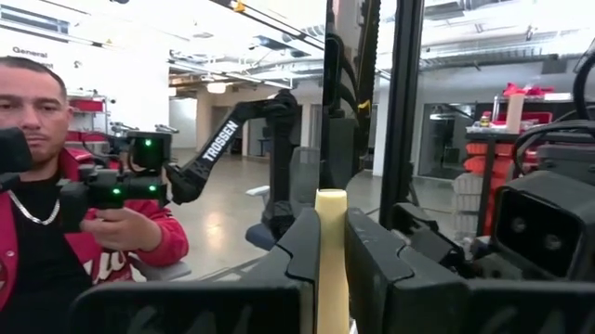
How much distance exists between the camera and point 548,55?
4.116 metres

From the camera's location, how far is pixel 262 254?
2.759 meters

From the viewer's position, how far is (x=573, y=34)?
3.640m

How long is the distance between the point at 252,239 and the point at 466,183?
164.8 centimetres

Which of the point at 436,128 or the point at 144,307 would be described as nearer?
the point at 144,307

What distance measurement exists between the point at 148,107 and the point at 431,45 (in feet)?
14.976

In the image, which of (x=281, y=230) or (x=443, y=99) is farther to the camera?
(x=443, y=99)

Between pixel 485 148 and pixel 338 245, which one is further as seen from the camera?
pixel 485 148

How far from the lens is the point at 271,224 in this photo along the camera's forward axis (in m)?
0.648

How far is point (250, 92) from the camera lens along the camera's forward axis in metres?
5.441

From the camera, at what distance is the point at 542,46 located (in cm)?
396.6

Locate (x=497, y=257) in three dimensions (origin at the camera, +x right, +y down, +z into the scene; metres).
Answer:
(0.127, 0.057, 0.191)

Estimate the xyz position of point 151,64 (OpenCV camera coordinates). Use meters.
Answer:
(-2.493, -1.764, 5.033)

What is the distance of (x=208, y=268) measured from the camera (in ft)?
7.986

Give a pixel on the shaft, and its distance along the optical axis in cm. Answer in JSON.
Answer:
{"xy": [331, 277], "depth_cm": 9.9}

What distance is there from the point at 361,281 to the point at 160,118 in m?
5.676

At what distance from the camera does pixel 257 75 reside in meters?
5.379

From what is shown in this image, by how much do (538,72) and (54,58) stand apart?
6883 mm
